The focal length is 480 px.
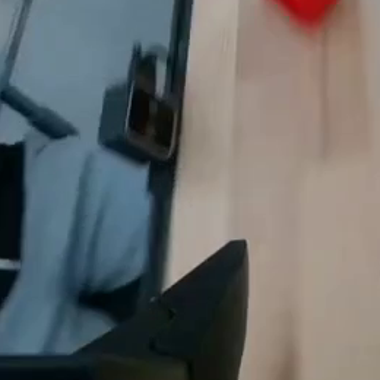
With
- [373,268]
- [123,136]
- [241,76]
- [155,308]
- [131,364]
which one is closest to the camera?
[131,364]

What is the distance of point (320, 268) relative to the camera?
0.254 m

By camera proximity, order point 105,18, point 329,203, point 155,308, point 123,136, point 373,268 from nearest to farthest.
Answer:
1. point 155,308
2. point 373,268
3. point 329,203
4. point 123,136
5. point 105,18

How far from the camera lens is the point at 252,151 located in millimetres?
308

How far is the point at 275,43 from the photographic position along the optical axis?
0.328 m

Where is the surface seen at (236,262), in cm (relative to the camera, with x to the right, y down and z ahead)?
(0.9, 1.4, 9.1)

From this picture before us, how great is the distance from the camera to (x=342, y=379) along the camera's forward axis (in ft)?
0.751

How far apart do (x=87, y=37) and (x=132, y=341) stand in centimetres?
203.5

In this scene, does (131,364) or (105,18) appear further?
(105,18)

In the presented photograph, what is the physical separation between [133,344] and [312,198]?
0.733 feet

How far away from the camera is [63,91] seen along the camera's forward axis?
6.262 feet

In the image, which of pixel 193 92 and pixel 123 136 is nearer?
pixel 123 136

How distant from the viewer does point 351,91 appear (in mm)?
280

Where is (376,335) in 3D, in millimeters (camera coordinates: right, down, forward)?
(93, 73, 226)

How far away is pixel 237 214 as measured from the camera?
29.8 cm

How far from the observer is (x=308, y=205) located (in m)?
0.271

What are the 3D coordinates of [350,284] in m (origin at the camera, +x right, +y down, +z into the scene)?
(0.085, 0.050, 0.242)

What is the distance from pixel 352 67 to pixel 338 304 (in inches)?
5.76

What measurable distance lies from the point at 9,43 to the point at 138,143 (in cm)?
225.2

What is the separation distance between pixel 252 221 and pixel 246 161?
0.137ft

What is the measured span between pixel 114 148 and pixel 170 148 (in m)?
0.038

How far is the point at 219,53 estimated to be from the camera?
0.355 metres

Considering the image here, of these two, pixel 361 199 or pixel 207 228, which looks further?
pixel 207 228
